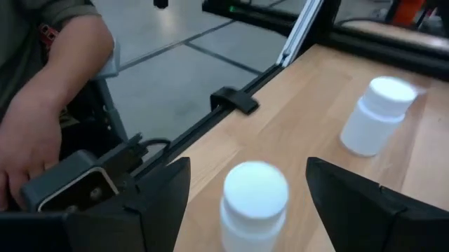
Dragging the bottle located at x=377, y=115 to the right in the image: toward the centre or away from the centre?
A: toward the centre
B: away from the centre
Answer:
B
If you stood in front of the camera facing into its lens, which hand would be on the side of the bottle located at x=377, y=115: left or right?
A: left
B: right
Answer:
A
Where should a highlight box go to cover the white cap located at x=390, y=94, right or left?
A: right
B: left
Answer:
A
